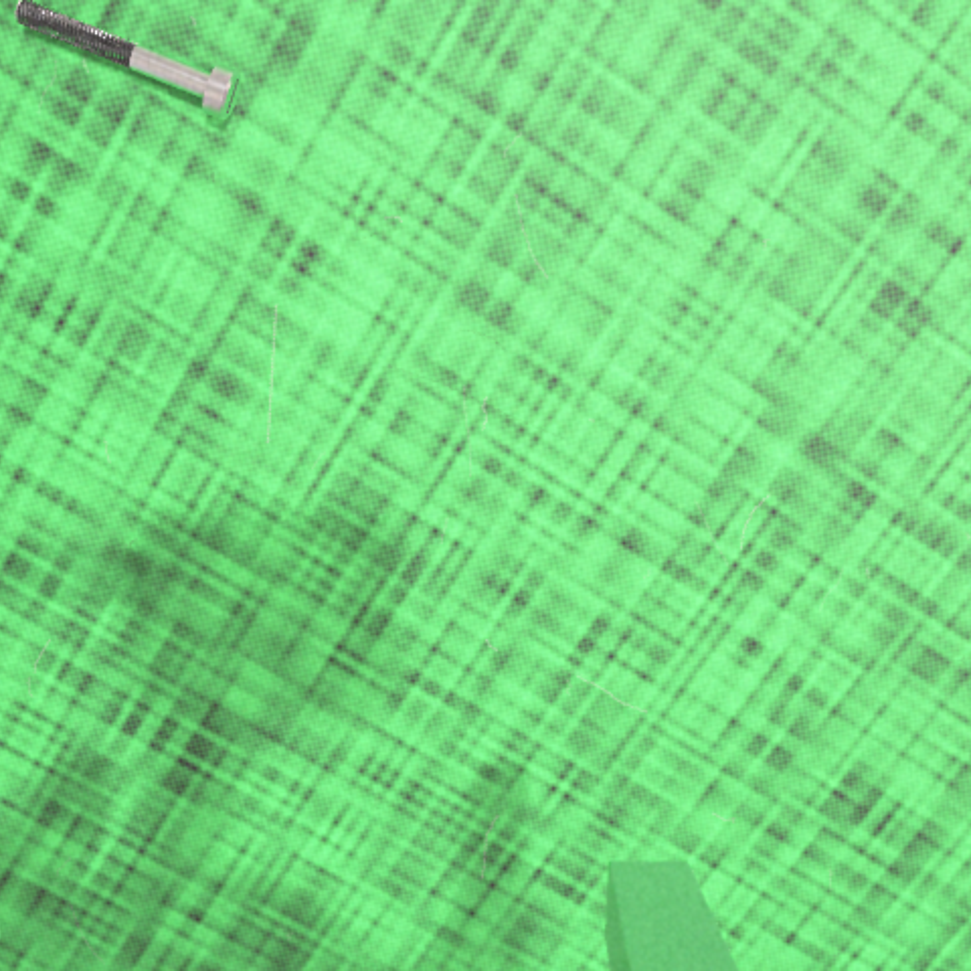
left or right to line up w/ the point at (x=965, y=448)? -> right
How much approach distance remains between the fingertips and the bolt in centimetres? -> 7.6
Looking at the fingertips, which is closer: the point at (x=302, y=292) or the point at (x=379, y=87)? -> point at (x=302, y=292)
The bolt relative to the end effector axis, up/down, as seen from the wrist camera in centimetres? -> up: 9.0
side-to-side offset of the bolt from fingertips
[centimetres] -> left: 3.2
